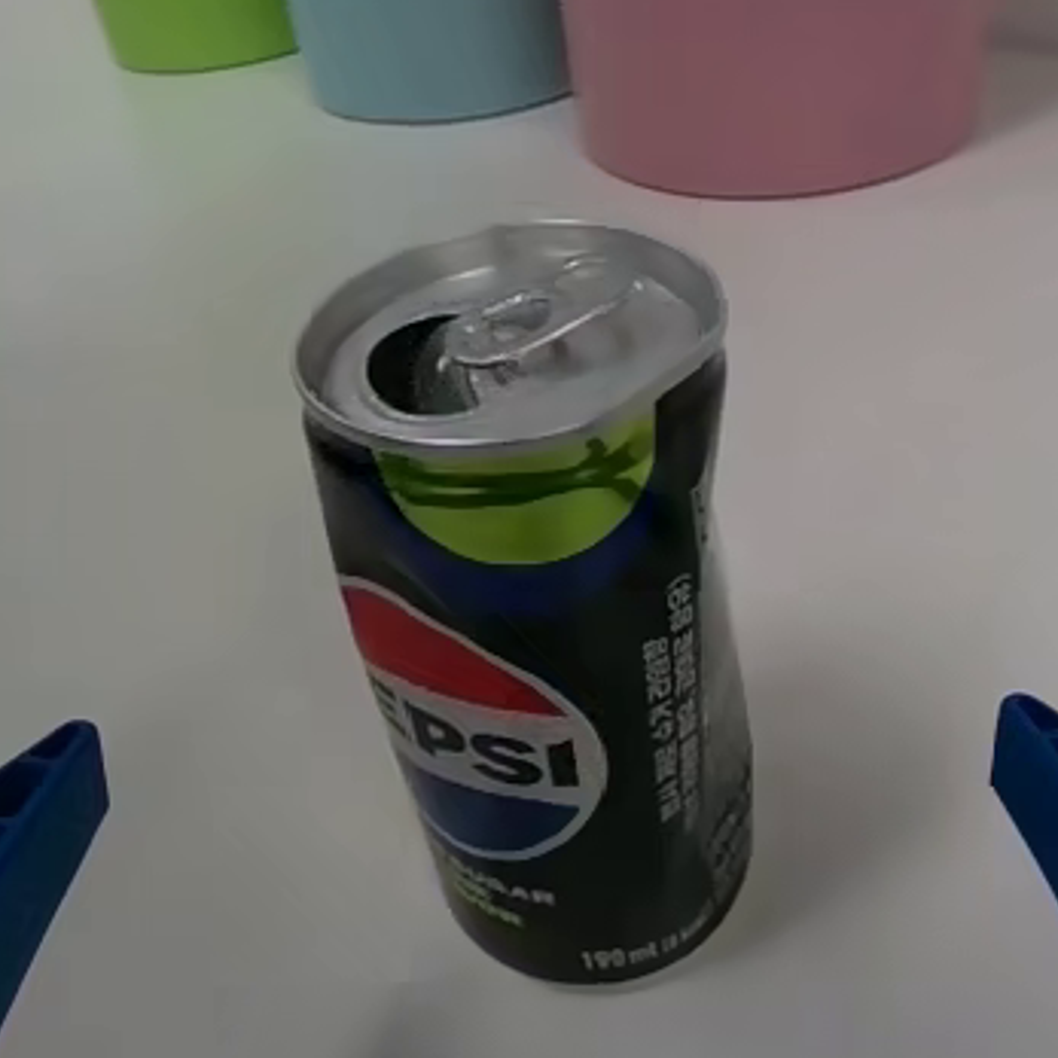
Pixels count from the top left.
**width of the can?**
about 1.9 in

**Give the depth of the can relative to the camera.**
about 5.2 in

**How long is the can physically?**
about 4.4 in

